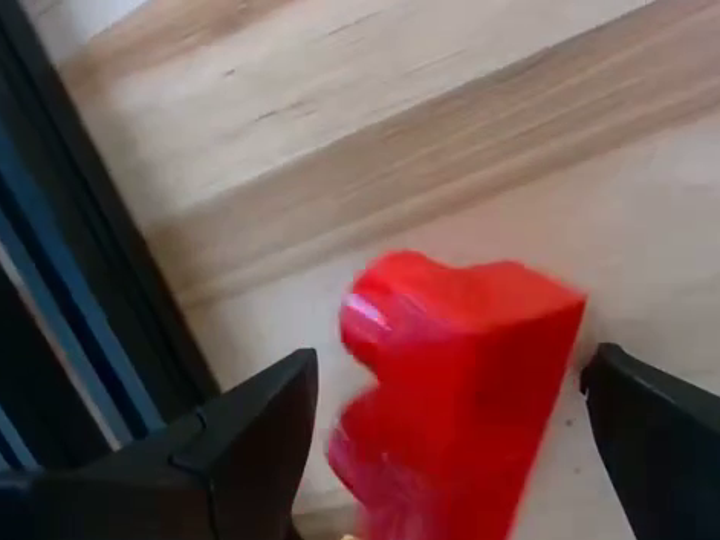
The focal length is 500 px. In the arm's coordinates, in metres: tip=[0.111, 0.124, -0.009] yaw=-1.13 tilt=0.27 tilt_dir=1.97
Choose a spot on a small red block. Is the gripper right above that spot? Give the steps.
Small red block: pixel (447, 381)
Spot straight below the gripper: (452, 366)
Error right in the image ≈ 0.004 m
Error up in the image ≈ 0.010 m (as if seen from straight overhead; perspective puts the point's pixel below the landing spot)
Image right, in the arm's axes = (cos(yaw), sin(yaw)) = (cos(-1.13), sin(-1.13)) = (0.427, -0.904)
Image up, in the arm's axes = (-sin(yaw), cos(yaw)) = (0.904, 0.427)
Move = error right * image right + error up * image up = 0.004 * (0.427, -0.904) + 0.010 * (0.904, 0.427) = (0.011, 0.001) m
Goal = tip + move = (0.111, 0.124) + (0.011, 0.001) = (0.122, 0.125) m
Length of the move = sqrt(0.011^2 + 0.001^2) = 0.011 m
Lined up (within 0.02 m)? 0.011 < 0.02, so yes
